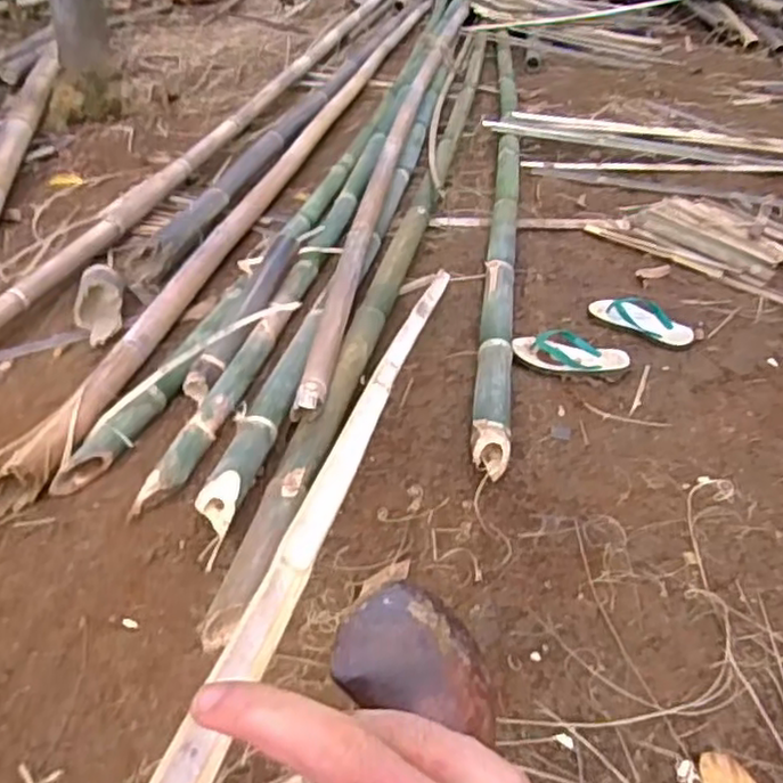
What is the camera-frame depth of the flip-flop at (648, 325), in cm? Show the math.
Opposite edges: (593, 301), (695, 340)
Physical size across the line of sight: about 24.9 cm
Size in pixels = sqrt((695 - 593)^2 + (340 - 301)^2) = 109 px
Focal length: about 750 px
Depth = focal length * physical size / size in pixels = 750 * 24.9 / 109 = 171.3 cm
